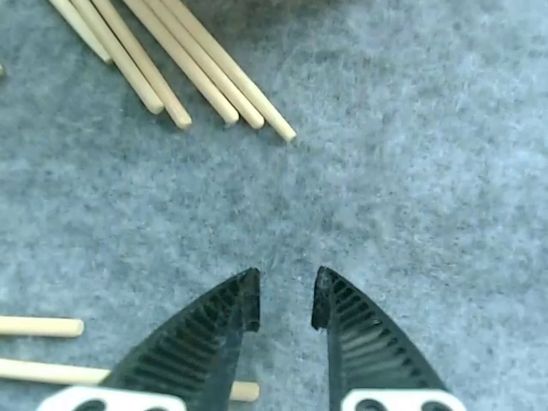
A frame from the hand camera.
Compute the depth of the spot at pixel [258, 155] in camera coordinates.
Roughly 5.6 inches
The spot at pixel [264, 333] further away than the spot at pixel [198, 307]?
Yes
Judge whether the spot at pixel [22, 330] lies more than 2.4 inches away from the camera.
Yes
How far away does the spot at pixel [105, 14] sit from the point where this was shot?
Roughly 5.7 inches
